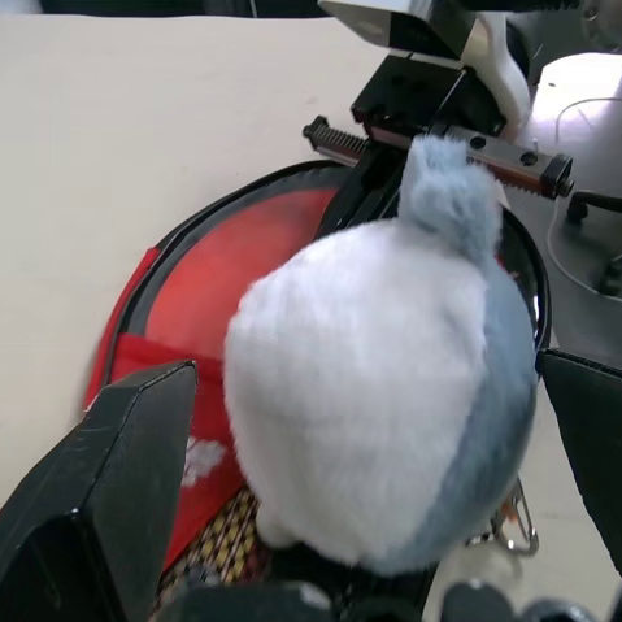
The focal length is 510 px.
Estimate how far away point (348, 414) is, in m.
0.080
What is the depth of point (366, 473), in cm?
8.5
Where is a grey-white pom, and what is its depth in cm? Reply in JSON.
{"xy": [378, 391], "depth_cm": 7.9}
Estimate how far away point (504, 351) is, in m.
0.079
